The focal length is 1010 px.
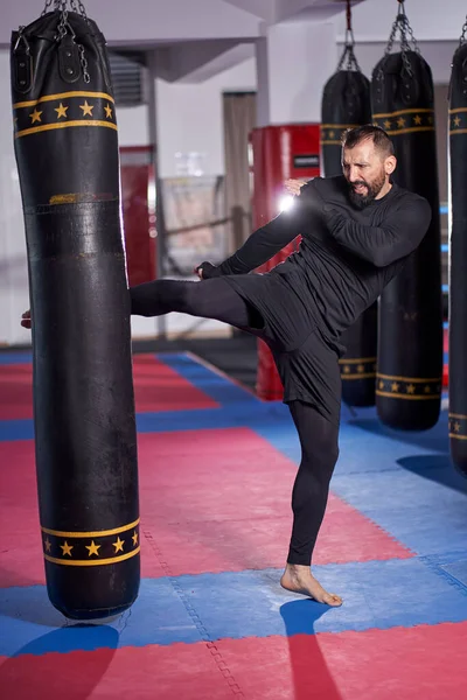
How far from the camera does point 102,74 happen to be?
3.13m

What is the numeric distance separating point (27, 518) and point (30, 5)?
13.4ft

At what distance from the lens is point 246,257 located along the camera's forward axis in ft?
12.1

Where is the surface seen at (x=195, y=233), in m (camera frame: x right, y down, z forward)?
(-0.49, -1.49, 12.98)

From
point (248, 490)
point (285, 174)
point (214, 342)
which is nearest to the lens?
point (248, 490)

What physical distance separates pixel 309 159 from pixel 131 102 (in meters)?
5.66

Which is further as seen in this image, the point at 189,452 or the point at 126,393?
the point at 189,452

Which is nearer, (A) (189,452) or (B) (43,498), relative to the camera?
(B) (43,498)

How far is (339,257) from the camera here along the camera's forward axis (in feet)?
11.6

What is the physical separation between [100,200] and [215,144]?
32.9 feet

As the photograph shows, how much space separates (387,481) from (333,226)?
2439 millimetres

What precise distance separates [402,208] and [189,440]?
361 cm

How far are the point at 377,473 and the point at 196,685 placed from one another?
9.48 feet

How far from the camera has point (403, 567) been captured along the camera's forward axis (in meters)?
4.03

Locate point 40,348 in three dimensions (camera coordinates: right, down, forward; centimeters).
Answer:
(-61, -1, 317)

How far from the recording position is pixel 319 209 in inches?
135

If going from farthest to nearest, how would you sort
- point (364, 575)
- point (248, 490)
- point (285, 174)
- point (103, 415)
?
point (285, 174), point (248, 490), point (364, 575), point (103, 415)

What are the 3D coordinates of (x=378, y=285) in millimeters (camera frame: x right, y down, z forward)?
(515, -230, 3580)

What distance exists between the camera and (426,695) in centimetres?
288

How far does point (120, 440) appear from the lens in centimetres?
320

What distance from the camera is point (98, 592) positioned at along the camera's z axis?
320 cm

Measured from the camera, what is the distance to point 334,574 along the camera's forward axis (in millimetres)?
3961
